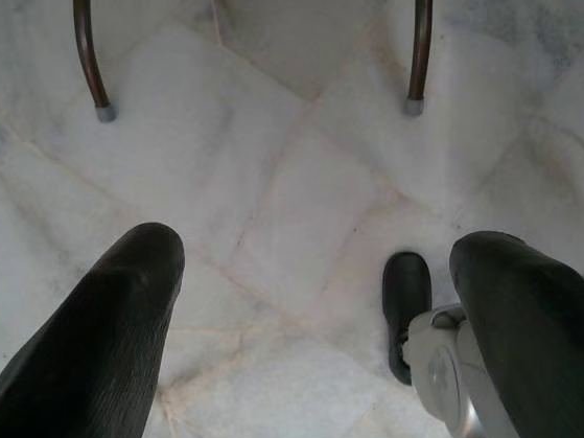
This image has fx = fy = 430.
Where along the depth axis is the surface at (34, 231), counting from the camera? Roughly 659 mm
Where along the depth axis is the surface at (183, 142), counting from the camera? Roughly 651 mm
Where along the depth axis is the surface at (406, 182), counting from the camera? Roughly 625 mm
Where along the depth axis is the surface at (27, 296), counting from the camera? Roughly 663 mm
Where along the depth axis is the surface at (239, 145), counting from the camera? Roughly 640 mm
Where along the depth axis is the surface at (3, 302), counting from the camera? Roughly 666 mm
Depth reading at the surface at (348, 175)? Roughly 630 mm
